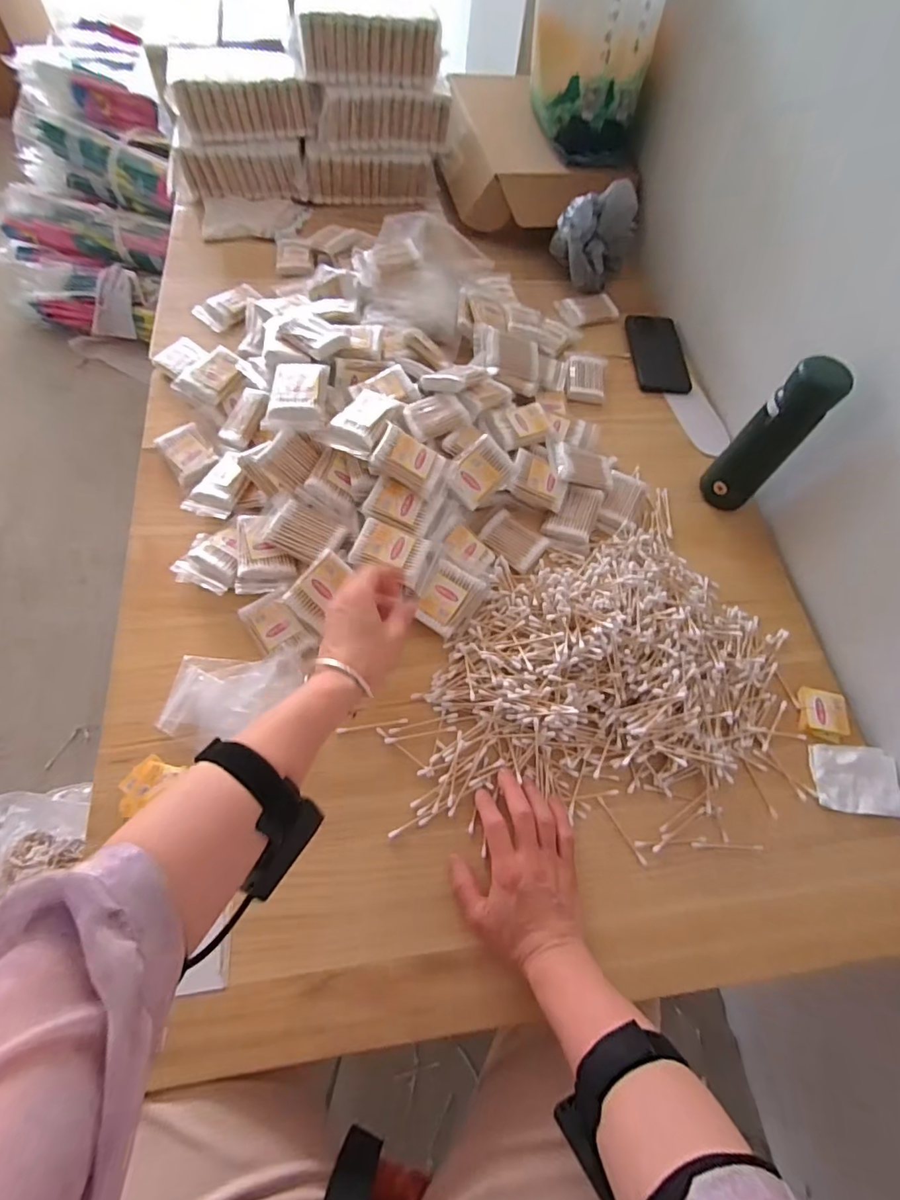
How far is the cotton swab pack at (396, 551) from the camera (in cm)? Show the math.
Edges: (355, 539), (430, 570)
True size ≈ 8.2 cm
Size in pixels = sqrt((430 - 355)^2 + (570 - 539)^2) = 81 px
Focal length ≈ 520 px
Depth = focal length * true size / size in pixels = 520 * 8.2 / 81 = 52.6 cm
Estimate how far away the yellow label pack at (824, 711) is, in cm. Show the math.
Edges: (824, 690), (824, 741)
True size ≈ 5.1 cm
Size in pixels = 741 - 690 = 51 px
Depth = focal length * true size / size in pixels = 520 * 5.1 / 51 = 52.0 cm
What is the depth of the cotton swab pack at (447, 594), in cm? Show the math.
Edges: (465, 571), (430, 629)
True size ≈ 7.1 cm
Size in pixels = sqrt((465 - 430)^2 + (629 - 571)^2) = 68 px
Depth = focal length * true size / size in pixels = 520 * 7.1 / 68 = 54.3 cm
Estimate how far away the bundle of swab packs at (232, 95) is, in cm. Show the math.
Edges: (165, 98), (318, 98)
True size ≈ 23.4 cm
Size in pixels = 318 - 165 = 153 px
Depth = focal length * true size / size in pixels = 520 * 23.4 / 153 = 79.5 cm
